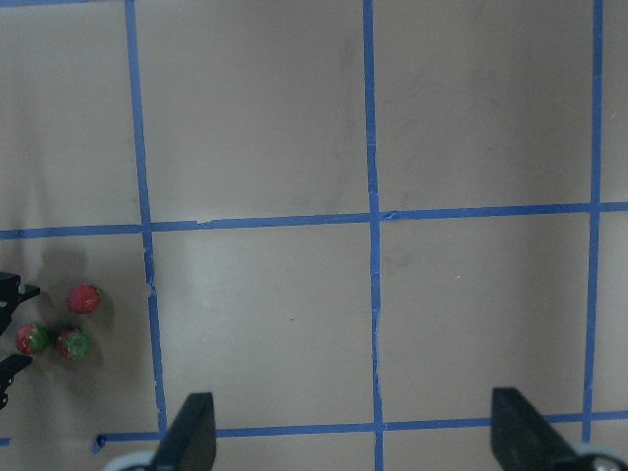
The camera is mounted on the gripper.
Find: distance between gripper tips and the strawberry near column 83, row 296.
Answer:
About 15.4 inches.
